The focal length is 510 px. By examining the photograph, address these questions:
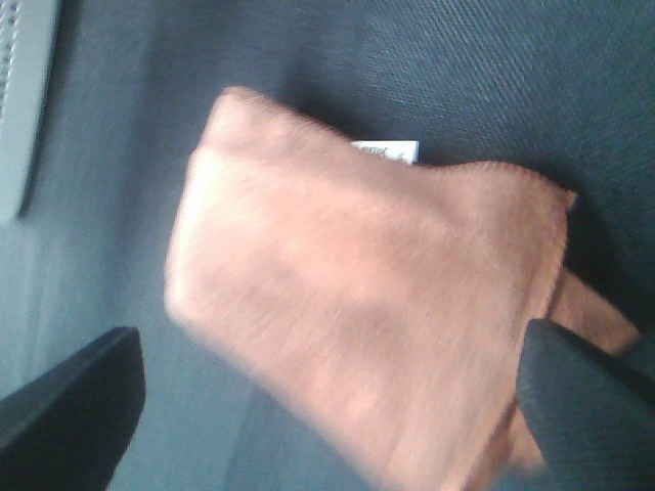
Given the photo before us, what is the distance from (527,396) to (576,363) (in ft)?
0.078

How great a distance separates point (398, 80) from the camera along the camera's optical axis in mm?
216

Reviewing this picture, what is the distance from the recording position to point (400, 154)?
21.6 cm

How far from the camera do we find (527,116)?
18.2 centimetres

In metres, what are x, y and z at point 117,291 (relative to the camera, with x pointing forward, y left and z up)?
(0.368, 0.150, -0.045)

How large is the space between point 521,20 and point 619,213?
0.075 metres

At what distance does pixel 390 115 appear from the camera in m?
0.219

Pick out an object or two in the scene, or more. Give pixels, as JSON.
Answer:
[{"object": "small white tag", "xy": [389, 150]}]

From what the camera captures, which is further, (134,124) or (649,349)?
(134,124)

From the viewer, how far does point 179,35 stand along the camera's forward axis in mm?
322

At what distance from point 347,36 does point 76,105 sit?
0.279 m

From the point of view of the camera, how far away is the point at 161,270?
0.332 m

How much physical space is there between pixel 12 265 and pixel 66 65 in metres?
0.204

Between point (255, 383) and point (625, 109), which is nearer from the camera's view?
point (625, 109)

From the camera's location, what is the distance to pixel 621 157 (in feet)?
0.534

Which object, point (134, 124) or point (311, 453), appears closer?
point (311, 453)

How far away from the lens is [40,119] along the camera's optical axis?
1.514 ft

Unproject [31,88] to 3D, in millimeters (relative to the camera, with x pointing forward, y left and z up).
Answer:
(446, 255, 120)
